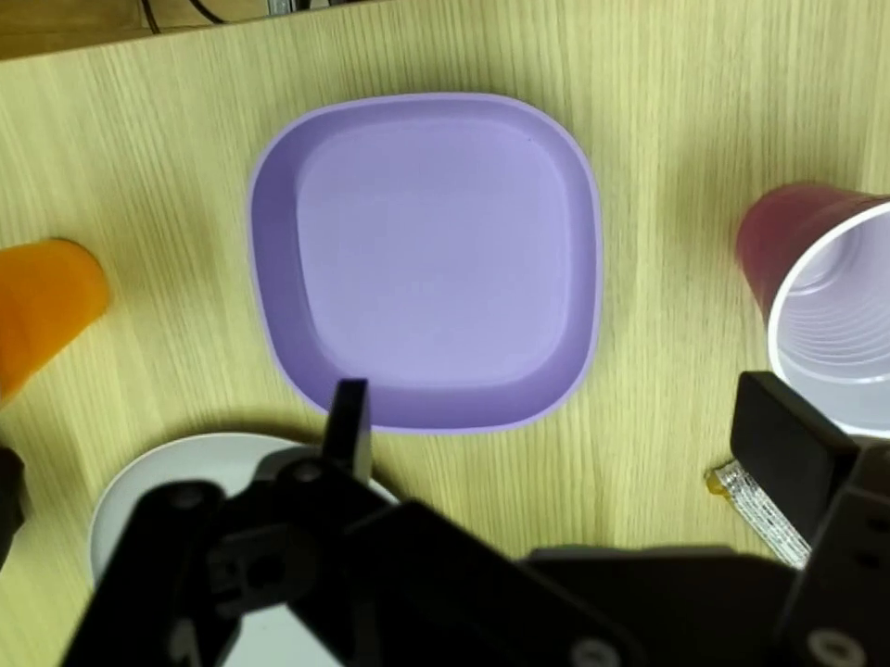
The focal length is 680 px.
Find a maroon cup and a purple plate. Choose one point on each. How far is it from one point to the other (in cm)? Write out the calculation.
Maroon cup: pixel (883, 306), depth ≈ 30.9 cm
Purple plate: pixel (433, 251), depth ≈ 37.8 cm
Difference across the image ≈ 20.8 cm
Depth difference = 37.8 − 30.9 = 6.9 cm
Distance = √(difference across the image² + depth difference²) = √(20.8² + 6.9²) = 21.9 cm
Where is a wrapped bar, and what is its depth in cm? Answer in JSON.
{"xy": [762, 519], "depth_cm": 38.4}
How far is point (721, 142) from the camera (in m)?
0.337
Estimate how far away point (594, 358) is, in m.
0.389
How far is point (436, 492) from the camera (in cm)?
44.0
